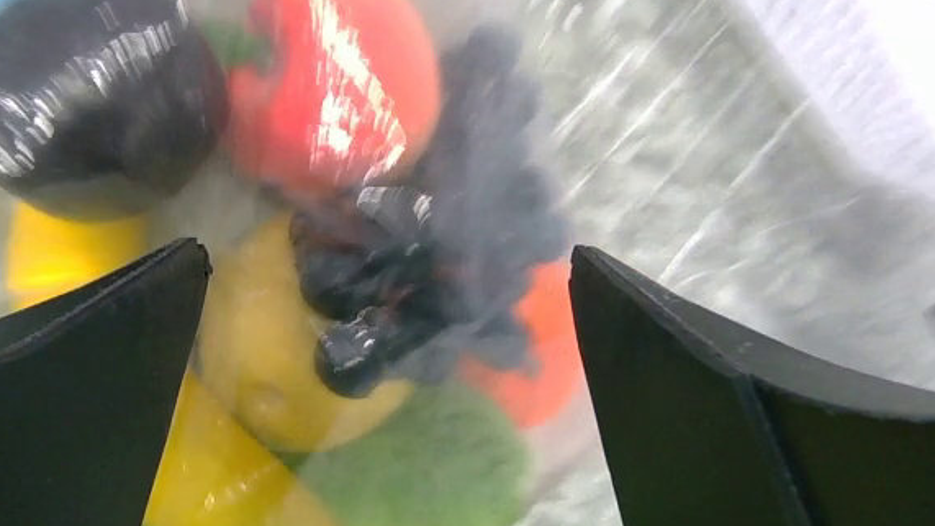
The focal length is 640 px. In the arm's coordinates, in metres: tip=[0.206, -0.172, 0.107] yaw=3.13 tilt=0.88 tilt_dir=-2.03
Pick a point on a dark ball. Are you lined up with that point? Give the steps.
Dark ball: pixel (79, 97)
Spot straight below the gripper: (332, 229)
Error right in the picture ≈ -0.062 m
Error up in the picture ≈ 0.036 m
Picture right, in the arm's axes = (cos(yaw), sin(yaw)) = (cos(3.13), sin(3.13)) = (-1.000, 0.012)
Picture up, in the arm's axes = (-sin(yaw), cos(yaw)) = (-0.012, -1.000)
Move = error right × picture right + error up × picture up = -0.062 × (-1.000, 0.012) + 0.036 × (-0.012, -1.000) = (0.062, -0.037) m
New position = tip + move = (0.206, -0.172) + (0.062, -0.037) = (0.268, -0.209) m
Distance to move = √(0.062² + (-0.037)²) = 0.072 m
Lined up (within 0.02 m)? 0.072 ≥ 0.02, so no
